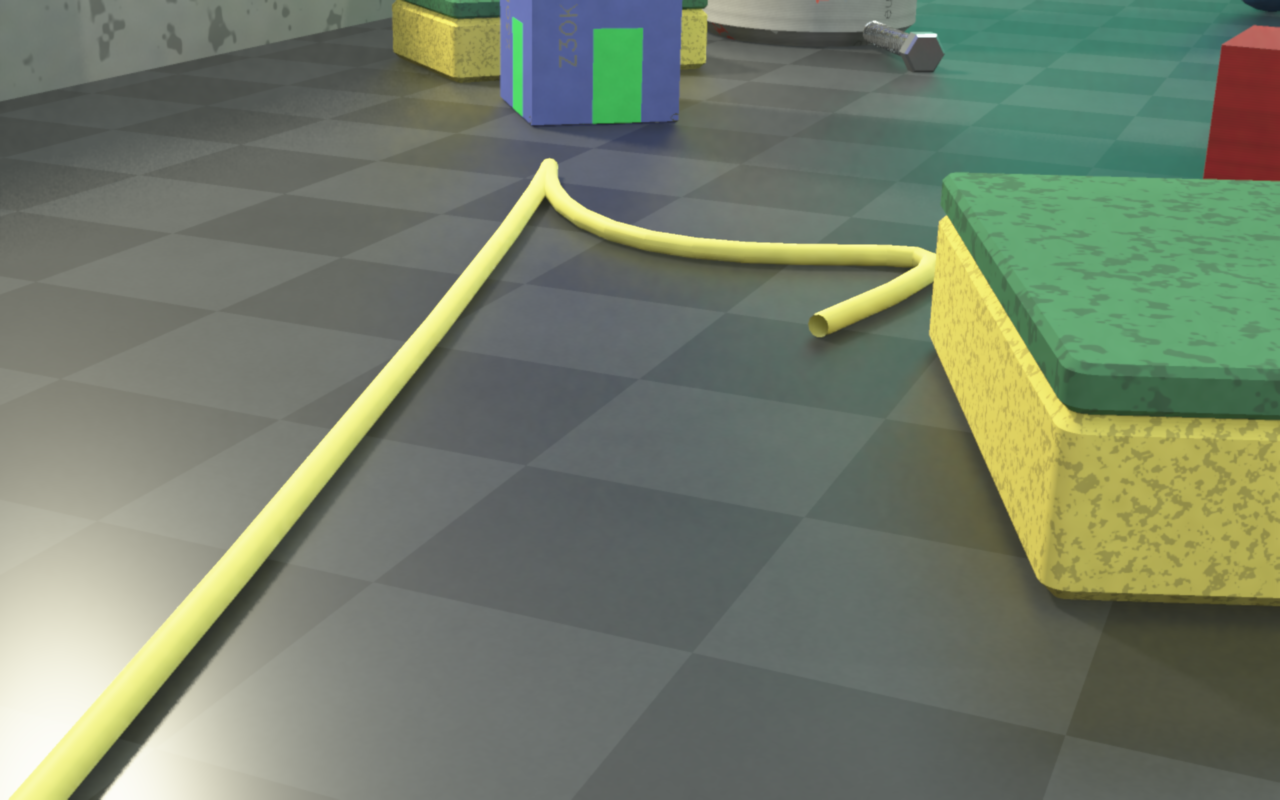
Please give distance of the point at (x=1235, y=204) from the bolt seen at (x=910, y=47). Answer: 308 mm
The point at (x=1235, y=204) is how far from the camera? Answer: 259 mm
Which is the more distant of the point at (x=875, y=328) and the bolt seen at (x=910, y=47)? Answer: the bolt seen at (x=910, y=47)
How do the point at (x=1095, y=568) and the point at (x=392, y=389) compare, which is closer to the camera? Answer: the point at (x=1095, y=568)
